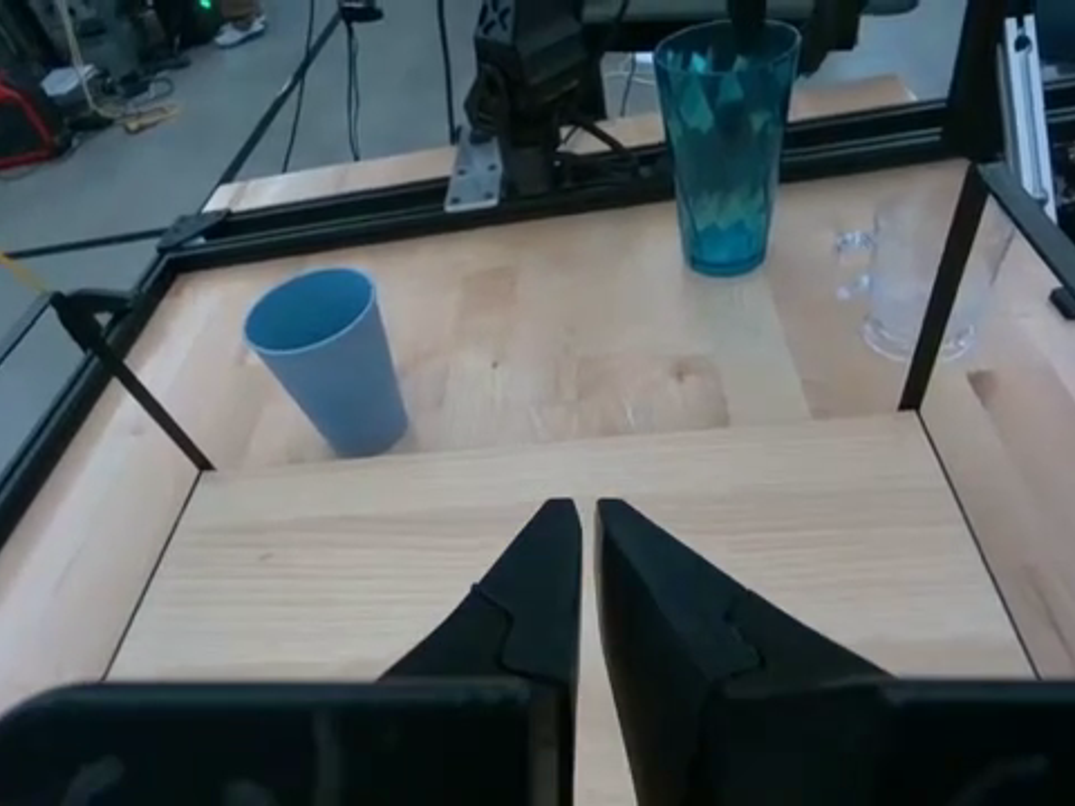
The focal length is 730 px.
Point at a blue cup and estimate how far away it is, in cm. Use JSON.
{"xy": [352, 370], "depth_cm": 42.5}
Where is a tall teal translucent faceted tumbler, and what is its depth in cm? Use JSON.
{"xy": [731, 79], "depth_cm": 43.7}
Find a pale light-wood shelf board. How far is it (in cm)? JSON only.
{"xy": [328, 556], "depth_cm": 37.4}
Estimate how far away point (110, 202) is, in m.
3.12
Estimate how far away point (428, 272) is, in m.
0.63
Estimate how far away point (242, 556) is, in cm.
38.4
